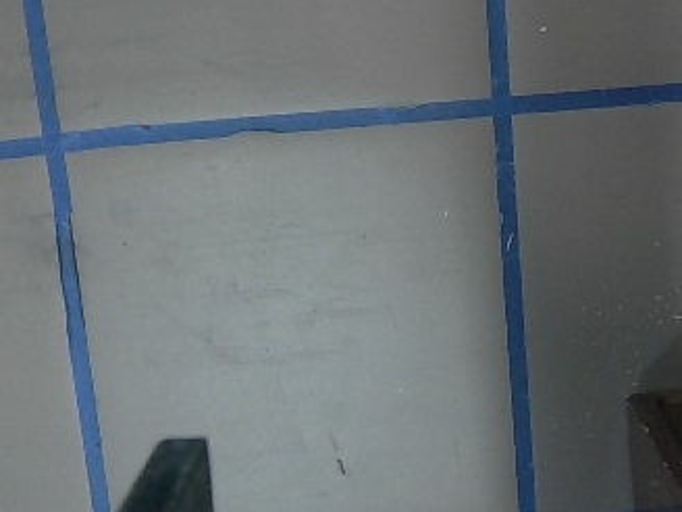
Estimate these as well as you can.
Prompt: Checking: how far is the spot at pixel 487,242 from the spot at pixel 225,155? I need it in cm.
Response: 14.7 cm

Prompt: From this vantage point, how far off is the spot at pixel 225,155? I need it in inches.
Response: 20.5 in

